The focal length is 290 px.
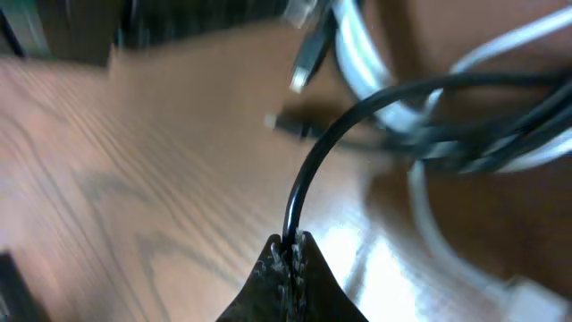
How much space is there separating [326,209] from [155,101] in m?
0.148

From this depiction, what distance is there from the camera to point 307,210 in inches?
5.64

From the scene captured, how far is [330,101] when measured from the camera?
13.8 centimetres

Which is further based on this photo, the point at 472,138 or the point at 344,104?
the point at 344,104

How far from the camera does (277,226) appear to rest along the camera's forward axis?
152 millimetres

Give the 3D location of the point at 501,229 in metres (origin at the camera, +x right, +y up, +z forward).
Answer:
(0.078, -0.025, 0.103)

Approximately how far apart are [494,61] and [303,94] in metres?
0.079

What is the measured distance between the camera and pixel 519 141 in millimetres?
98

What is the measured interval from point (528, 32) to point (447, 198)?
2.53 inches

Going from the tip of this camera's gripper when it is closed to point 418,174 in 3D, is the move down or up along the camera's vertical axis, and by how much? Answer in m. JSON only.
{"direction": "up", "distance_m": 0.029}

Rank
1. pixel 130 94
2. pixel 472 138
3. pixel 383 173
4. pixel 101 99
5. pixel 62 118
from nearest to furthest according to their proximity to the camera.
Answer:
pixel 472 138
pixel 383 173
pixel 130 94
pixel 101 99
pixel 62 118

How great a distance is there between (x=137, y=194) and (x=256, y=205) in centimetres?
11.2

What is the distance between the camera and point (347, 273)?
0.433ft

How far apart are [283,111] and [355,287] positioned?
0.091 metres

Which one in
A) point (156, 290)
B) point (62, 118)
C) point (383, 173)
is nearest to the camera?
point (383, 173)

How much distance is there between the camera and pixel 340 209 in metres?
0.134

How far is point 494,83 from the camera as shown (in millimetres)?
104

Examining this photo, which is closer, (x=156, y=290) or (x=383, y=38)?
(x=383, y=38)

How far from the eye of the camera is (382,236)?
12.4cm

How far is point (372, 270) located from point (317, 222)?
1.26 inches

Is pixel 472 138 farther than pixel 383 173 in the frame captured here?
No

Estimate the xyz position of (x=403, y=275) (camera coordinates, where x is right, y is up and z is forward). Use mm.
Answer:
(50, -48, 119)

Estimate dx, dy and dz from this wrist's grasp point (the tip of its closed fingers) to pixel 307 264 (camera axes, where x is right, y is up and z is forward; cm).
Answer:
(0.6, 0.9, -2.3)

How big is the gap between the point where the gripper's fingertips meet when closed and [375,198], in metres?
0.054

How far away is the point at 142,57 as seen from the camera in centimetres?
21.8

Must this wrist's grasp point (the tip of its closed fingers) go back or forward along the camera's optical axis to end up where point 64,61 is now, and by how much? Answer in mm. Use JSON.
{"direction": "back", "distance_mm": 27}

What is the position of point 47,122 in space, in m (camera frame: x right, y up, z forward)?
(-0.250, 0.040, 0.305)
